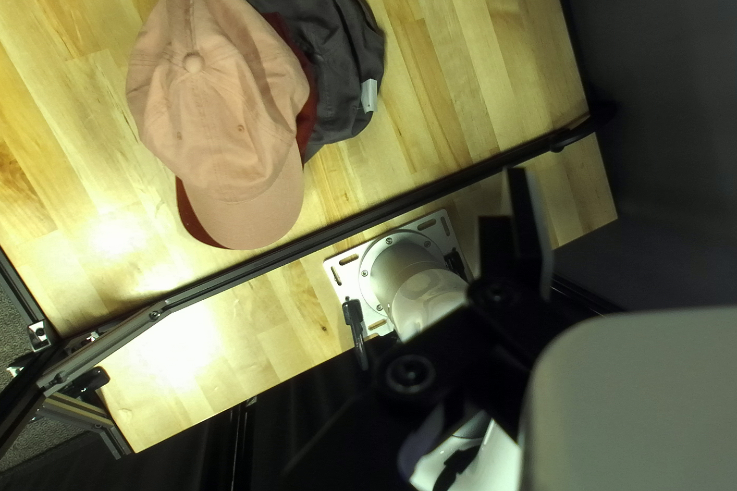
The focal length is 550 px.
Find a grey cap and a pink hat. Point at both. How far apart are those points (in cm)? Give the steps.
Grey cap: pixel (320, 5), depth ~ 61.3 cm
Pink hat: pixel (216, 75), depth ~ 52.2 cm
Offset across the image ~ 12.8 cm
Depth offset = 61.3 - 52.2 = 9.1 cm
Straight-line distance = sqrt(offset across the image**2 + depth offset**2) = sqrt(12.8**2 + 9.1**2) = 15.7 cm
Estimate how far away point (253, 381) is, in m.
0.726
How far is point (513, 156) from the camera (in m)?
0.775
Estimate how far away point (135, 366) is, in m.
0.673
